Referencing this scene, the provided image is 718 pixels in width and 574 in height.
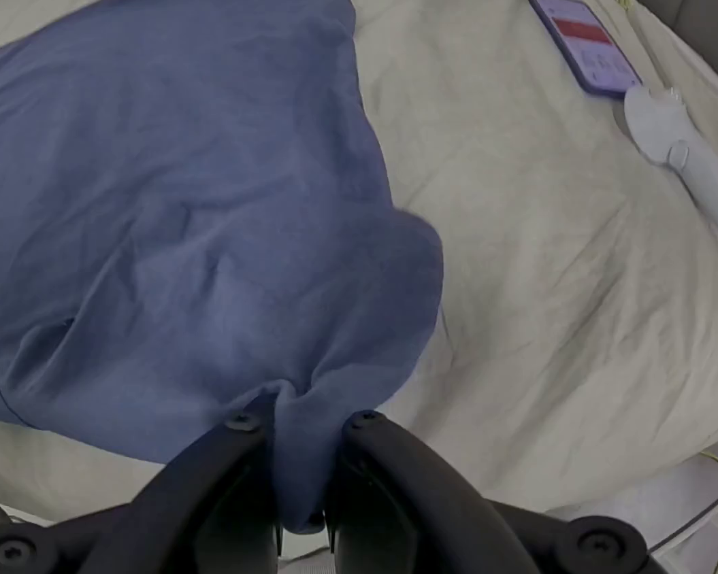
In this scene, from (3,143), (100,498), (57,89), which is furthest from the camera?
(57,89)

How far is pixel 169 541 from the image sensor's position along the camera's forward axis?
49 mm

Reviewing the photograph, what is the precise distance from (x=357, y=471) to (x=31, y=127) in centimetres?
37.8

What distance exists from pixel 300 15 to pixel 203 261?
0.25 meters

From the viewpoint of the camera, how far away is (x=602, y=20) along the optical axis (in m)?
0.31

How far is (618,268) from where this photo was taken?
0.21 meters

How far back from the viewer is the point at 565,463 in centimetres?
16.9

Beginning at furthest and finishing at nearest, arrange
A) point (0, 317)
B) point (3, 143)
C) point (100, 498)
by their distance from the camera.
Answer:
point (3, 143) > point (0, 317) > point (100, 498)

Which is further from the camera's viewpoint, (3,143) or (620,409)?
(3,143)

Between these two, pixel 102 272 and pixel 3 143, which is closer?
pixel 102 272

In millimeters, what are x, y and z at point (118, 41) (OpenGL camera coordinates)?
(-237, 241, -280)

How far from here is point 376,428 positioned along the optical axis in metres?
0.09

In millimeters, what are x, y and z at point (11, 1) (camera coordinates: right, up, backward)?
(-676, 543, -391)

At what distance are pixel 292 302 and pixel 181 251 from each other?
7.0 centimetres

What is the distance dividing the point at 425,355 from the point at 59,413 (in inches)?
7.69

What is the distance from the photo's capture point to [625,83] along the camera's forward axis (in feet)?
0.89

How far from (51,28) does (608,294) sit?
0.63m

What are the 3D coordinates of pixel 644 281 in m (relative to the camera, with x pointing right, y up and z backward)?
(0.181, -0.004, -0.205)

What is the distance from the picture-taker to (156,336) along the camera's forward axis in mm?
180

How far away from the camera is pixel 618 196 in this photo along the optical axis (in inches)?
9.06

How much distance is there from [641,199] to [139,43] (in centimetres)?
45.4

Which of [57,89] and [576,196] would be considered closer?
[576,196]

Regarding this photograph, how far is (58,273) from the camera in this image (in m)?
0.20
